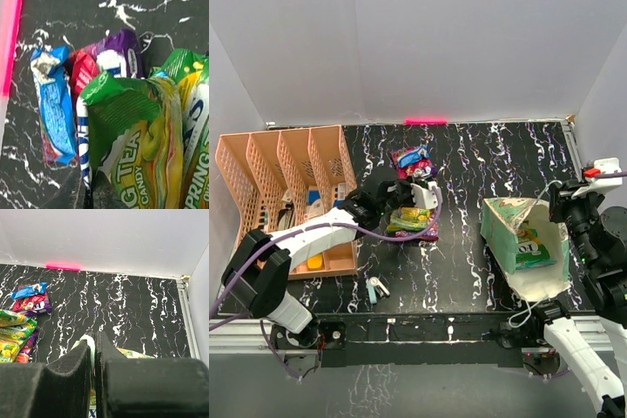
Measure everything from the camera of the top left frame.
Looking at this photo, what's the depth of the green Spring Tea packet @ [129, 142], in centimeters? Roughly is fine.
15
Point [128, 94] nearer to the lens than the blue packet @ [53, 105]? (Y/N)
Y
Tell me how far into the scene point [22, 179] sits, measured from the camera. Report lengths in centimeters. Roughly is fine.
49
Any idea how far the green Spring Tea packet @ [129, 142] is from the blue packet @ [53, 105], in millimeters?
177
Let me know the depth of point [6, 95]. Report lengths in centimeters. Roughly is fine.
53
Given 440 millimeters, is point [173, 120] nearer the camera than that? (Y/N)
Y
